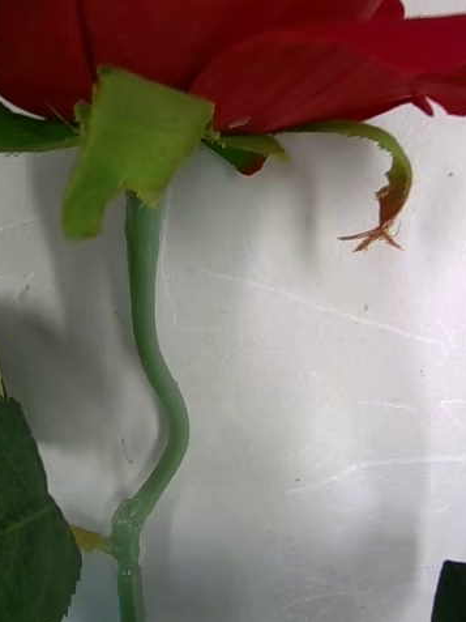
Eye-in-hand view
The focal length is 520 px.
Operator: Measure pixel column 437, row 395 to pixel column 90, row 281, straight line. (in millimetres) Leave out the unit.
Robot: 76
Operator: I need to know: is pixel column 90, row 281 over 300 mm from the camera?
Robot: No.
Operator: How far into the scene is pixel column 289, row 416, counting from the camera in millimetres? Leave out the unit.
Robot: 110
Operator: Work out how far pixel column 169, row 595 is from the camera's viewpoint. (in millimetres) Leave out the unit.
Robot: 118
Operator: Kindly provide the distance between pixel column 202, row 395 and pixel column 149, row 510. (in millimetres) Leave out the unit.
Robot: 30
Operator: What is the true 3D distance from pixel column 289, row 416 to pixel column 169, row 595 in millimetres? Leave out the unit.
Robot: 53
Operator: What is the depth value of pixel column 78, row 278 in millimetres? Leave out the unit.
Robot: 105
